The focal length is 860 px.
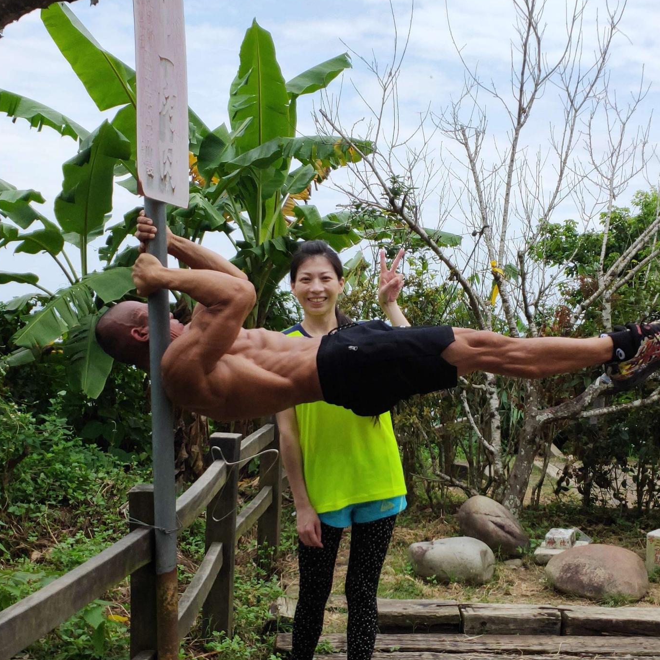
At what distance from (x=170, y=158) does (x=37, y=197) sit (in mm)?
5513

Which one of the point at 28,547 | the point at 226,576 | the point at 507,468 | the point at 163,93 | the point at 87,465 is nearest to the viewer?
the point at 163,93

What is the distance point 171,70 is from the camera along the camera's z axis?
8.60ft

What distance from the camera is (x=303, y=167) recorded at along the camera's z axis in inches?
333

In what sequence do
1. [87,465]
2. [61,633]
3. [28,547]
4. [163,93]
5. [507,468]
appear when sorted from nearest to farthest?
[163,93] → [61,633] → [28,547] → [87,465] → [507,468]

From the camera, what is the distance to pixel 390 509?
10.5ft

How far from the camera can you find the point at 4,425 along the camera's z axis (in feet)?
19.9

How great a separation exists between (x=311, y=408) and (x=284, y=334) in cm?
35

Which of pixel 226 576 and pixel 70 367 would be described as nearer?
pixel 226 576

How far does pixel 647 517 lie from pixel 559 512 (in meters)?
0.80

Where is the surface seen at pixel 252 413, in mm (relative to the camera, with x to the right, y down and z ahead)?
(-239, 262, 2689)

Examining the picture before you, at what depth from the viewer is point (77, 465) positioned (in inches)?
252

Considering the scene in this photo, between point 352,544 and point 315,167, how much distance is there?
6.21 m

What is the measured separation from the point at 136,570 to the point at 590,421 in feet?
17.8

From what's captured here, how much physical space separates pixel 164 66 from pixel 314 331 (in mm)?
1119

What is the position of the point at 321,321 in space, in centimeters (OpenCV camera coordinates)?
(-3, -3, 327)

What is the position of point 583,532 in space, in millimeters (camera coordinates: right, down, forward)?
(2213, 1766, 7316)

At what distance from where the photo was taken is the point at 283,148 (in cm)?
738

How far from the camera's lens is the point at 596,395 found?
23.4ft

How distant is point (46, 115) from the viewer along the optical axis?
767cm

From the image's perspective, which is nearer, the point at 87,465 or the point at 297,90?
the point at 87,465

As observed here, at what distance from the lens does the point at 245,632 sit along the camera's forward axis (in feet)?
15.0

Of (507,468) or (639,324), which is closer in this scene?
(639,324)
